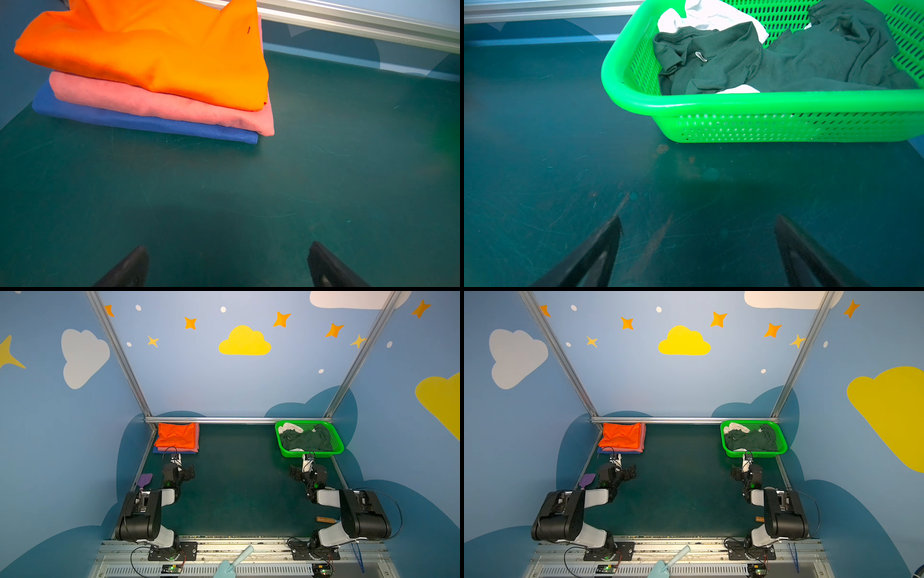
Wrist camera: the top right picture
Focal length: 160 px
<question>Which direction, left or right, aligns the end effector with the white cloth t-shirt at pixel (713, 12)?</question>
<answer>Looks like right.</answer>
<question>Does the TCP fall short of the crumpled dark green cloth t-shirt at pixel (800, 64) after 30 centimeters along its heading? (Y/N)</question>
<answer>N</answer>
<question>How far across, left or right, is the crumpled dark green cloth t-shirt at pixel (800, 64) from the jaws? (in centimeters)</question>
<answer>14.1 centimeters right.</answer>
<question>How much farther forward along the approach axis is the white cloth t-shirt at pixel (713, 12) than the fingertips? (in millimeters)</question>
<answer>Looks like 264 millimeters.</answer>
